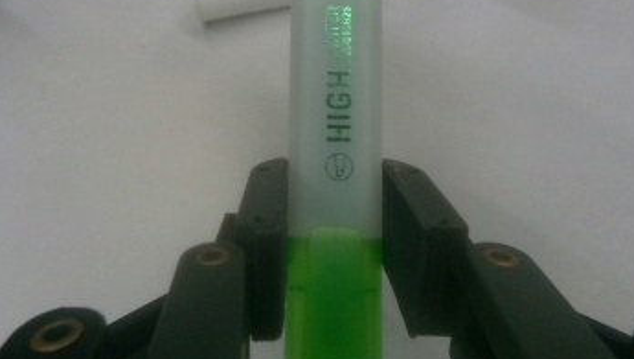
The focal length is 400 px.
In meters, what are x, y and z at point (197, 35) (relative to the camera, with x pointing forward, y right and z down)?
(0.190, -0.059, -0.070)

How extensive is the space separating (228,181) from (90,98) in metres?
0.081

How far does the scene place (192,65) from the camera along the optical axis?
0.183 m

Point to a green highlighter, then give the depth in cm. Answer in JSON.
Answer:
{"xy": [333, 127], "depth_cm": 8.1}

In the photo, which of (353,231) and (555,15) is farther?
(555,15)

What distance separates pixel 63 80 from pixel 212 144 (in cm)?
8.6

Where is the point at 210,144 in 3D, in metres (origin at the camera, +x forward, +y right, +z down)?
(0.167, -0.045, -0.015)

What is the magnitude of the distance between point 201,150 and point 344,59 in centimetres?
10.0

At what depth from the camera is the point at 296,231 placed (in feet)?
0.263

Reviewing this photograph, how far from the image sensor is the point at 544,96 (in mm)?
168

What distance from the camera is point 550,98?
167 mm

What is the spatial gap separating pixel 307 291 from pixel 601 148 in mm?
142

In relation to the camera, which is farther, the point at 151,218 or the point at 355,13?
the point at 151,218

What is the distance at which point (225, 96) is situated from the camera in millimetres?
176

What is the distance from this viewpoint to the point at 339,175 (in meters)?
0.080

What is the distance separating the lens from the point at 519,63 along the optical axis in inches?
6.87

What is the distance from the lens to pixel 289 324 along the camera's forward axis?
7.8cm
